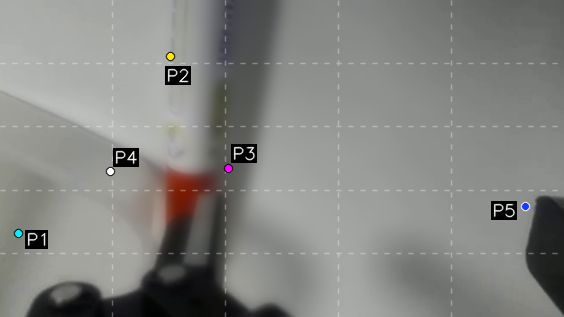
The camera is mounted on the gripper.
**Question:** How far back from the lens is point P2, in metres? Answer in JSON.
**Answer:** {"value_m": 0.217}

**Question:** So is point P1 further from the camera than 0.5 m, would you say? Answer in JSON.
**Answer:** {"value": false}

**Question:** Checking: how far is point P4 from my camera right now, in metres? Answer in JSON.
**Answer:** {"value_m": 0.236}

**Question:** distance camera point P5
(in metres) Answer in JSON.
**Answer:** {"value_m": 0.237}

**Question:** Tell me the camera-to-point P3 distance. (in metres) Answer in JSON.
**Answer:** {"value_m": 0.235}

